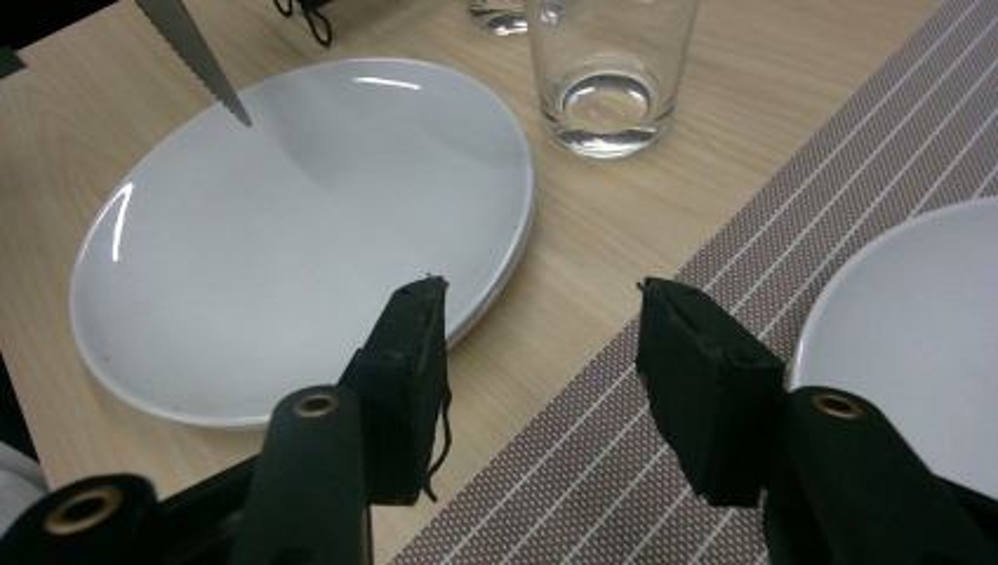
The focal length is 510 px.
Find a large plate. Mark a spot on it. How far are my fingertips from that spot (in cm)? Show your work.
Where the fingertips would meet: pixel (538, 311), depth ~ 11.2 cm
Large plate: pixel (293, 236), depth ~ 23.8 cm
Forward = object depth - fingertip depth = 23.8 - 11.2 = 12.6 cm
Right of the fingertips ~ -10.4 cm
Down from the fingertips ~ -2.8 cm
Straight-line distance = sqrt(forward**2 + right**2 + down**2) = sqrt(12.6**2 + (-10.4)**2 + (-2.8)**2) = 16.6 cm
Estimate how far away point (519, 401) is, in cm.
18.2
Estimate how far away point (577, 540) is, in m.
0.155
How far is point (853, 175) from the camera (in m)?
0.215
